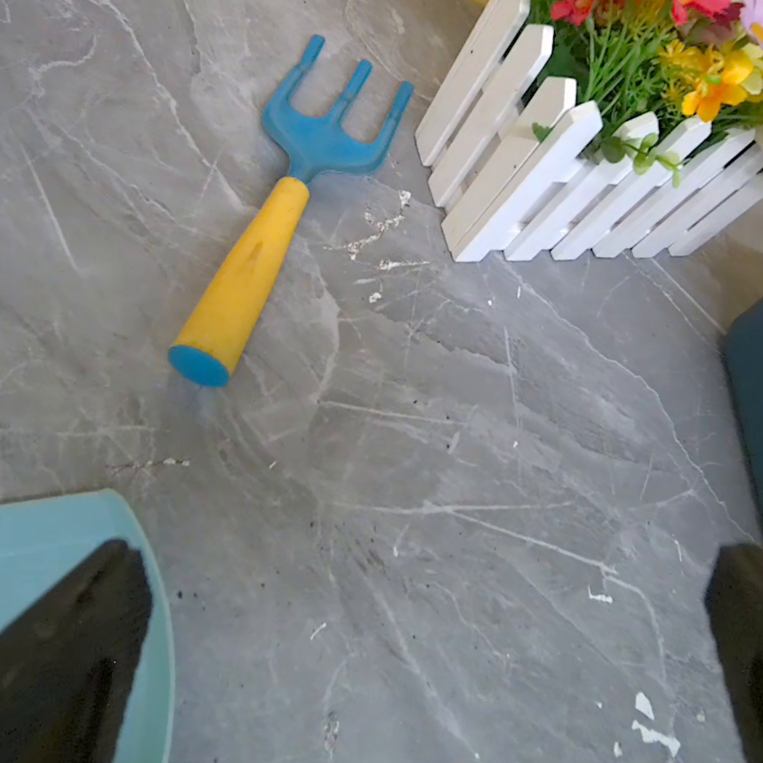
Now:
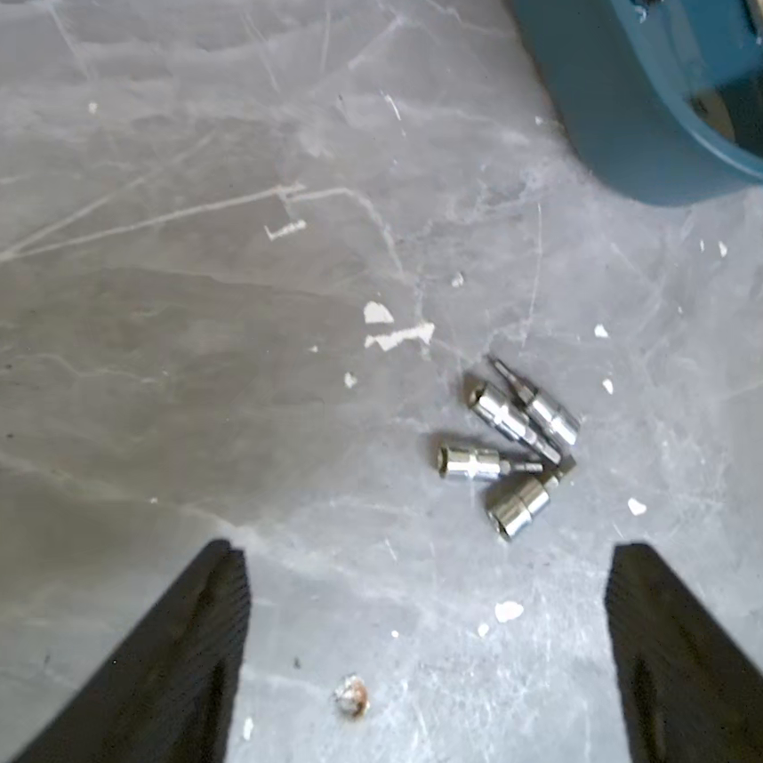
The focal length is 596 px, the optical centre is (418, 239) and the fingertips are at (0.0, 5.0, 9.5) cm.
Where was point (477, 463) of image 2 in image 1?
out of view
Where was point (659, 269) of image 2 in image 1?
out of view
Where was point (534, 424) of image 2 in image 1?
out of view
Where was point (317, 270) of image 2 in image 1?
[612, 642]
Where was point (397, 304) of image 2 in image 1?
[658, 707]
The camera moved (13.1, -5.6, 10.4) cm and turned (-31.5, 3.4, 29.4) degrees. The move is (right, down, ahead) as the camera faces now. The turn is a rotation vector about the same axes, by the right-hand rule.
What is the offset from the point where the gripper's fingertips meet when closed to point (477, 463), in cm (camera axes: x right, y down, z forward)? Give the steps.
Same point in image 1: out of view, so can't triangulate
Depth by eye ≈ 18.4 cm
Right of the camera ≈ 1.8 cm
Down from the camera ≈ 6.5 cm
Offset = (right, down, depth) - fingertips = (1.8, 6.5, 18.4) - (0.0, 5.0, 9.5) = (1.8, 1.5, 8.9) cm
If I closed now, would that point be between the fingertips? no
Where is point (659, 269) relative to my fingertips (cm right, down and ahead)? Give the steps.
Same point in image 1: out of view, so can't triangulate
Depth by eye ≈ 22.6 cm
Right of the camera = (x - centre x) * depth / focal length = (659 - 418) * 22.6 / 596 = 9.1 cm
Down from the camera = (y - centre y) * depth / focal length = (269 - 239) * 22.6 / 596 = 1.1 cm
Offset = (right, down, depth) - fingertips = (9.1, 1.1, 22.6) - (0.0, 5.0, 9.5) = (9.1, -3.9, 13.1) cm
If I closed now, would that point be between the fingertips? no
